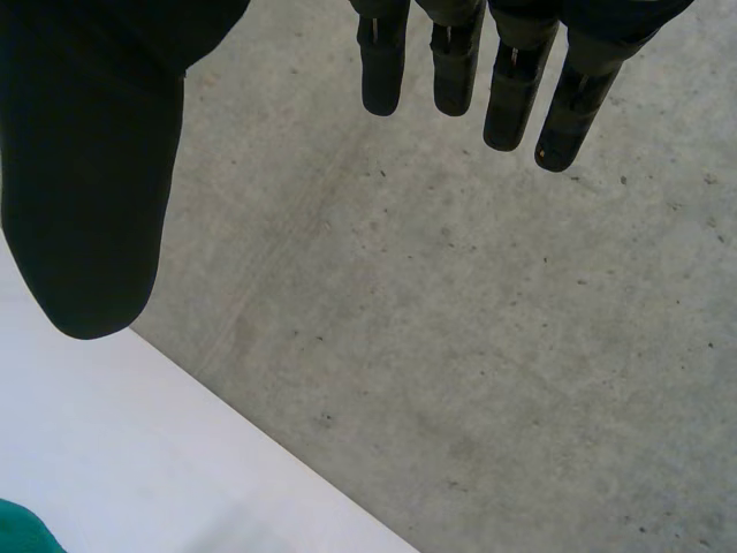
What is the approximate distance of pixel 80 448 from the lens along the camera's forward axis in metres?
0.44

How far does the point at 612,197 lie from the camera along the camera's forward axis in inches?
24.37

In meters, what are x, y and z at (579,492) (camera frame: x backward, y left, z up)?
(-0.612, -0.293, -0.299)

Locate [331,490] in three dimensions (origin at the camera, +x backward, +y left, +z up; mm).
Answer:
(-652, 48, -314)

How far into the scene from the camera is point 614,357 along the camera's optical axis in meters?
0.61

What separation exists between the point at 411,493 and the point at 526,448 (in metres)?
0.17

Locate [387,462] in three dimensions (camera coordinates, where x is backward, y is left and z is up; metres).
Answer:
(-0.658, -0.033, -0.276)

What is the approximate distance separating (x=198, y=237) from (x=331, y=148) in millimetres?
254

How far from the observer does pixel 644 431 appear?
600 millimetres

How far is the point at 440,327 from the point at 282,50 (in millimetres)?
494

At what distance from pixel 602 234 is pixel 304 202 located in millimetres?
429

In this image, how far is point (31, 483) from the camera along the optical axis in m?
0.38

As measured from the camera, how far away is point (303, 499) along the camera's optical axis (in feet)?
1.95

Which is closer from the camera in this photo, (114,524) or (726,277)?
(114,524)

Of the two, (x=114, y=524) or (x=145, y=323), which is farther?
(x=145, y=323)

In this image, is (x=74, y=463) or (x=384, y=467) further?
(x=384, y=467)

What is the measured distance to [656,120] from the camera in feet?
2.01

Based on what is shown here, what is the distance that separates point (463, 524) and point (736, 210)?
1.848ft

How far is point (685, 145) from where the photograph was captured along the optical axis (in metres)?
0.61

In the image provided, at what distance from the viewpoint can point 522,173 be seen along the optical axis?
641 mm

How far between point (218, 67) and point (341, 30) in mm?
208
